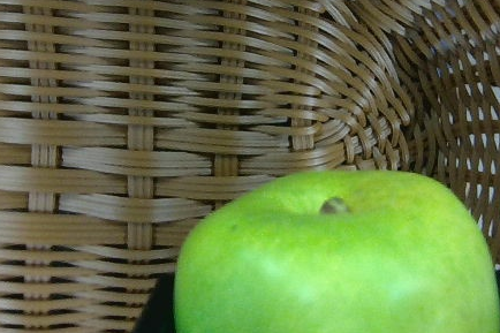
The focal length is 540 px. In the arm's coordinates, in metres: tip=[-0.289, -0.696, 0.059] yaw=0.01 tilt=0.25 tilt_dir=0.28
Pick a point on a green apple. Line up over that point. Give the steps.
Green apple: at (326, 272)
Going straight down, the gripper lands at: (291, 239)
Gap right in the image ≈ -0.015 m (as if seen from straight overhead; perspective puts the point's pixel right of the landing spot)
Gap up in the image ≈ 0.023 m (as if seen from straight overhead; perspective puts the point's pixel below the landing spot)
Image right, in the arm's axes = (cos(yaw), sin(yaw)) = (cos(0.01), sin(0.01)) = (1.000, 0.010)
Image up, in the arm's axes = (-sin(yaw), cos(yaw)) = (-0.010, 1.000)
Move = gap right × image right + gap up × image up = -0.015 × (1.000, 0.010) + 0.023 × (-0.010, 1.000) = (-0.015, 0.023) m
Goal = tip + move = (-0.289, -0.696) + (-0.015, 0.023) = (-0.304, -0.673) m
Distance to move = √((-0.015)² + 0.023²) = 0.027 m
Lined up to begin with (within 0.02 m)? 0.027 ≥ 0.02, so no
